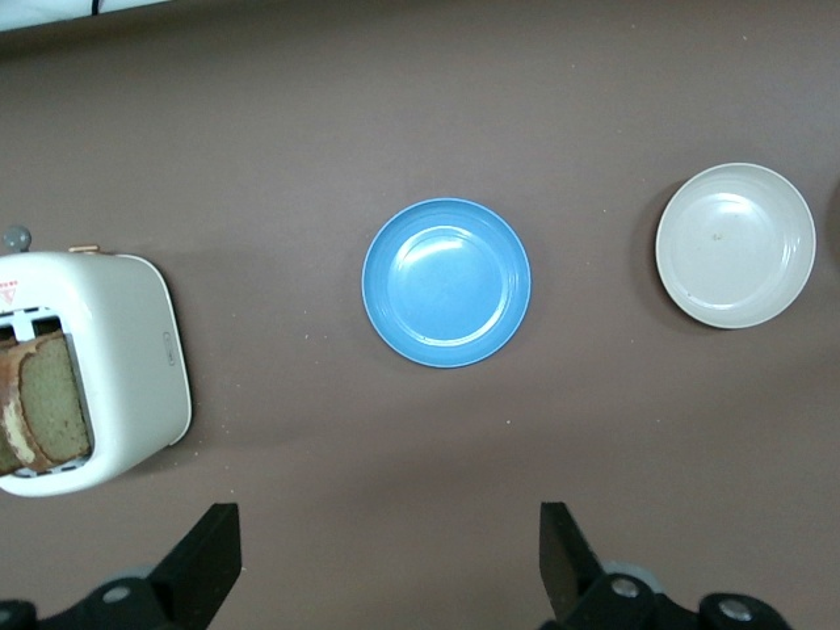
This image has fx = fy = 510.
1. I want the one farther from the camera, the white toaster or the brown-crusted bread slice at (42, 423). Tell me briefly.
I'd go with the white toaster.
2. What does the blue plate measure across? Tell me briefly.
Somewhere near 197 millimeters.
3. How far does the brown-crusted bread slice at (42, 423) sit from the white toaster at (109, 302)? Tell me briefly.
I get 124 millimeters.
